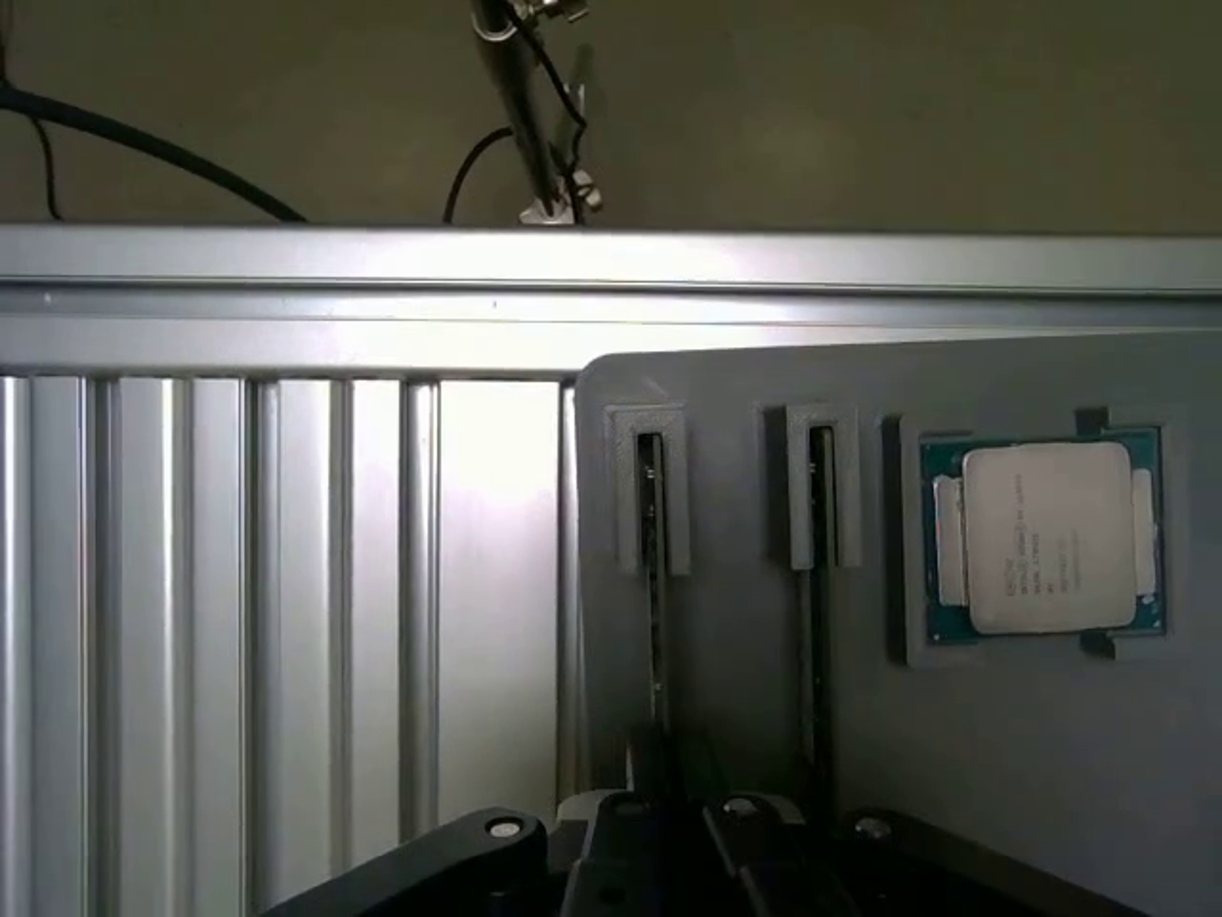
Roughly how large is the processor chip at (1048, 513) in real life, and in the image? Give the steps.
Actual size ≈ 4.2 cm
Edge pixels: (1046, 443), (1053, 630)
Size in the image = √((1053 − 1046)² + (630 − 443)²) = 187 px
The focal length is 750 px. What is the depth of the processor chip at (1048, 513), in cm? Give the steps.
Depth = focal length × actual size ÷ size in the image = 750 × 4.2 ÷ 187 = 16.8 cm
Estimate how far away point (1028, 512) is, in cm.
16.6
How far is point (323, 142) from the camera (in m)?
1.044
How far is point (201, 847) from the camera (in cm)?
19.1
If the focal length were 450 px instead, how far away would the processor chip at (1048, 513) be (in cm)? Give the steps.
Depth = focal length × actual size ÷ size in the image = 450 × 4.2 ÷ 187 = 10.1 cm
